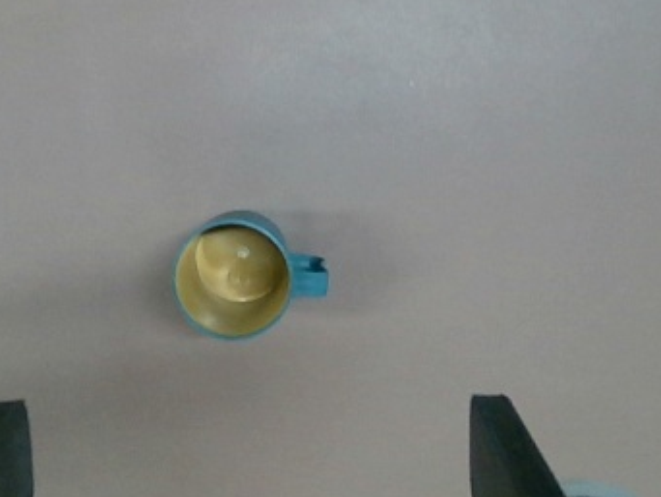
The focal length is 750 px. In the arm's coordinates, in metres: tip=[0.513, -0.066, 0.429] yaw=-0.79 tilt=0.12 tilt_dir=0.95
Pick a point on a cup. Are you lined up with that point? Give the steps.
Cup: at (238, 279)
Going straight down, the gripper lands at: (293, 217)
Gap right in the picture ~ -0.044 m
Gap up in the picture ~ -0.048 m
Picture right, in the arm's axes = (cos(yaw), sin(yaw)) = (cos(-0.79), sin(-0.79)) = (0.704, -0.710)
Picture up, in the arm's axes = (-sin(yaw), cos(yaw)) = (0.710, 0.704)
Move = gap right * picture right + gap up * picture up = -0.044 * (0.704, -0.710) + (-0.048) * (0.710, 0.704) = (-0.065, -0.003) m
Goal = tip + move = (0.513, -0.066) + (-0.065, -0.003) = (0.448, -0.069) m
Length of the move = sqrt((-0.065)**2 + (-0.003)**2) = 0.065 m
Lined up (within 0.02 m)? 0.065 >= 0.02, so no
